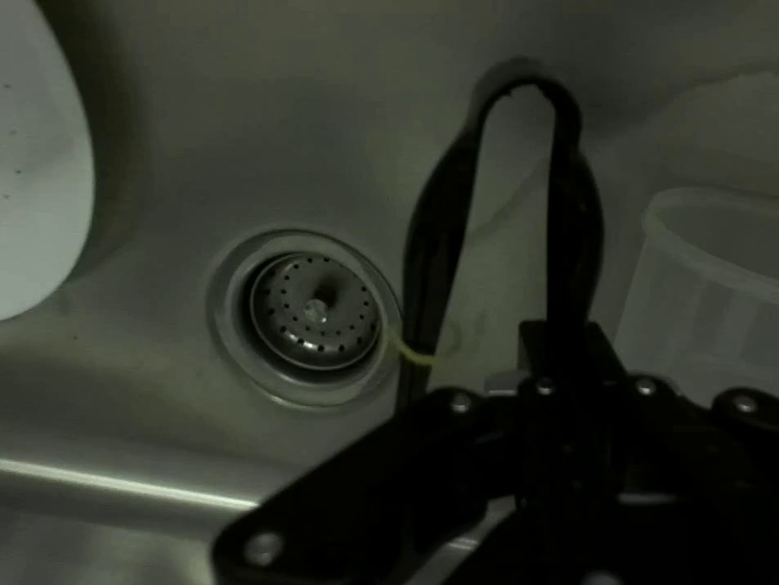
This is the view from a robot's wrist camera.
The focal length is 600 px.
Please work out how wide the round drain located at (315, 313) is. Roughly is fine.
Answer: Around 8 cm across.
